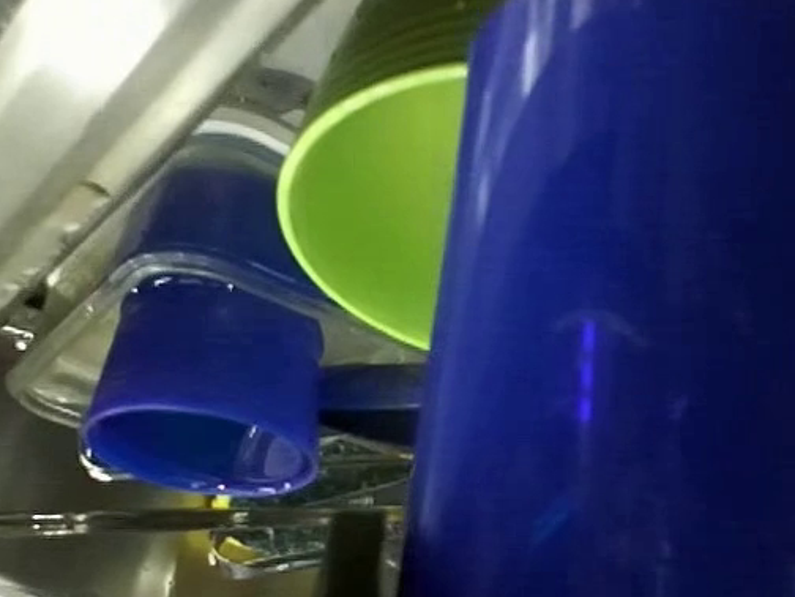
### Depth estimate for the smaller blue cup at 205,403, please.
14 inches

### Could a parallel gripper set to 1 inch close around the smaller blue cup at 205,403? Return a boolean.
False

### how long is the thing, the smaller blue cup at 205,403
5 inches

### Estimate the camera's range to the green bowl at 366,177.
12 inches

### Please estimate how far the green bowl at 366,177 lies from the smaller blue cup at 205,403.
4 inches

